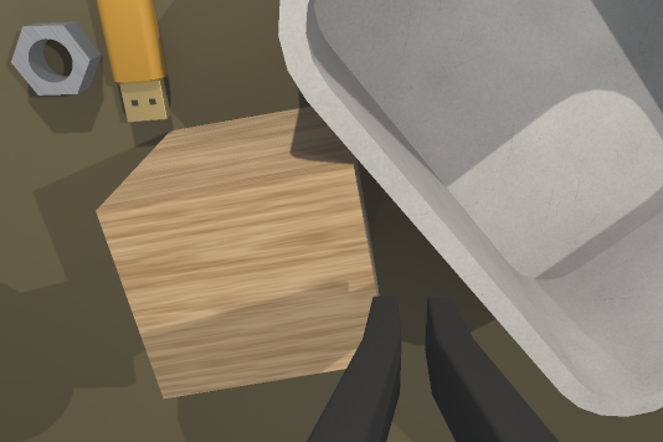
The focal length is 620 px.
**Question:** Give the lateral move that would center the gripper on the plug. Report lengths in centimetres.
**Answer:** left: 7.5

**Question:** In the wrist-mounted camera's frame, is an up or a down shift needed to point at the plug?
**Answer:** up

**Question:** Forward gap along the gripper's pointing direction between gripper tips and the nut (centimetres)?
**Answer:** 7.1

